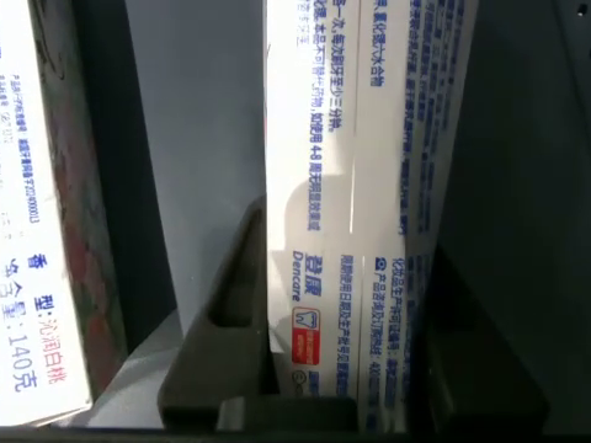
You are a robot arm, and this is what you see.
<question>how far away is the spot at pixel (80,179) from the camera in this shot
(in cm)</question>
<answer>Estimated at 13.1 cm.</answer>
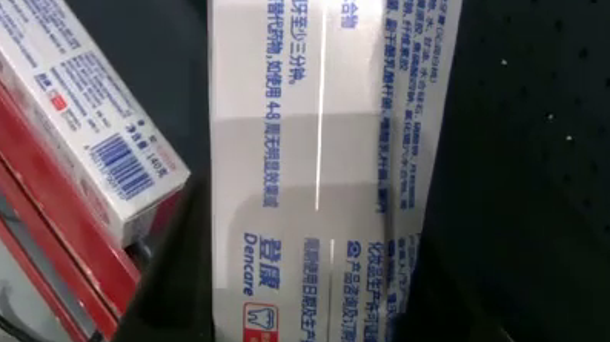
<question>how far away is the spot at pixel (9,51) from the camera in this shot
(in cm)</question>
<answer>Estimated at 24.0 cm.</answer>
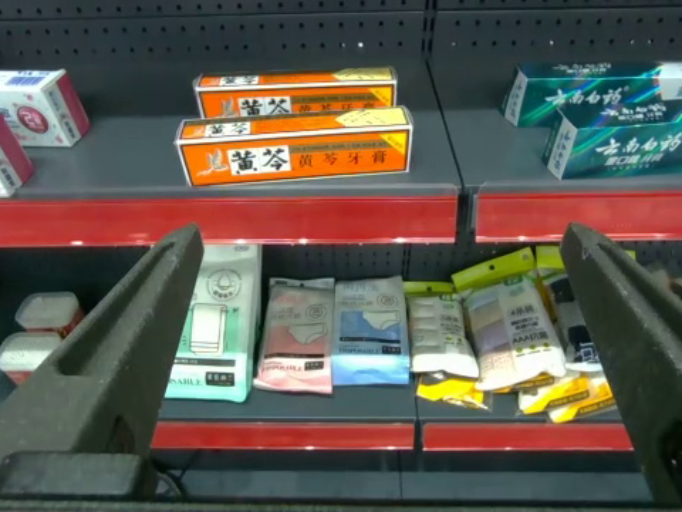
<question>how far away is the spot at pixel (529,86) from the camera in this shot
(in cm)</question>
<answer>Estimated at 42.7 cm.</answer>
